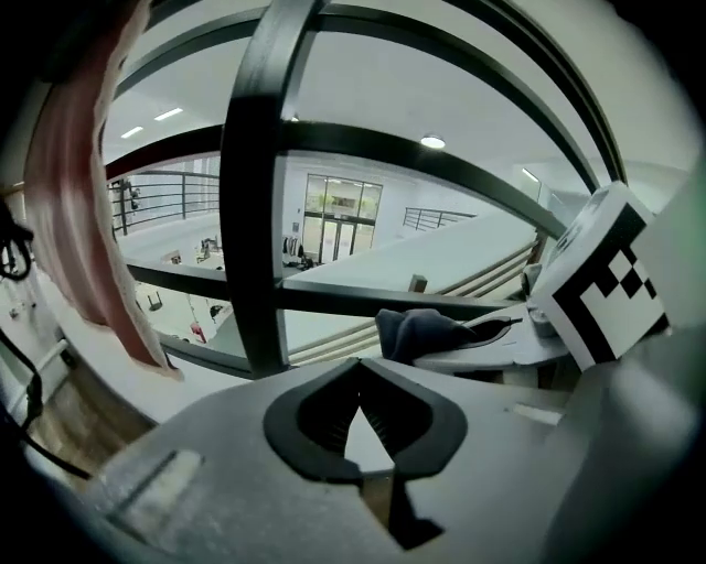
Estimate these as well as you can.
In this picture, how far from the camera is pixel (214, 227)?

285.9 centimeters.

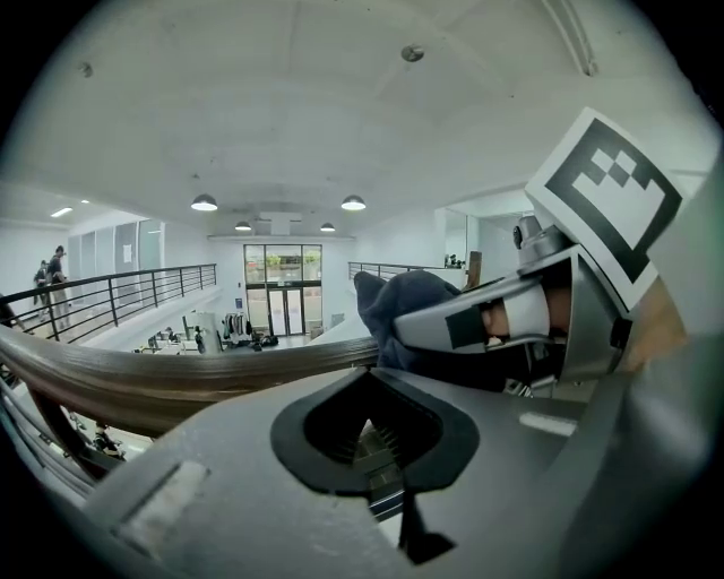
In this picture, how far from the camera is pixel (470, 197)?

219.6 centimeters.

